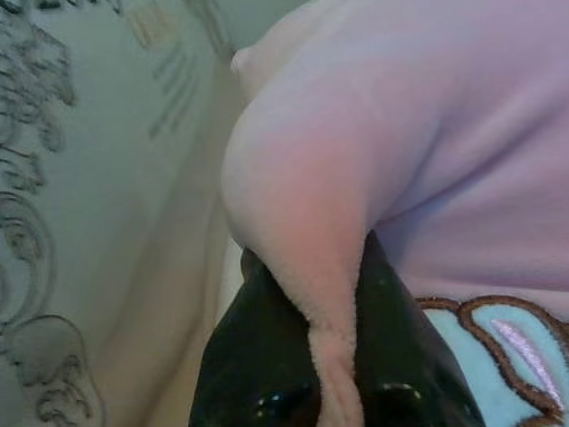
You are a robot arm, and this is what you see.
Work out how far the spot at column 420, row 88 is from the camera's viewpoint.
A: 0.055 metres
B: 0.092 metres
C: 0.033 metres
D: 0.020 metres
B

Work out how far the spot at column 119, row 91 is from the camera's viewpoint.
A: 0.083 metres
B: 0.359 metres
C: 0.747 metres
D: 0.173 metres
B

Work out how far the spot at column 20, row 45 is from the camera's viewpoint.
A: 0.251 metres
B: 0.147 metres
C: 0.426 metres
D: 0.725 metres
A

Work out how far the spot at column 9, row 241 is from the camera's viewpoint.
A: 0.049 metres
B: 0.096 metres
C: 0.191 metres
D: 0.024 metres
C

Work out how far the spot at column 113, row 101 is from the camera's viewpoint.
A: 0.342 metres
B: 0.193 metres
A

Work out how far the spot at column 362, row 123 is from the camera's viewpoint.
A: 0.055 metres
B: 0.079 metres
C: 0.038 metres
B

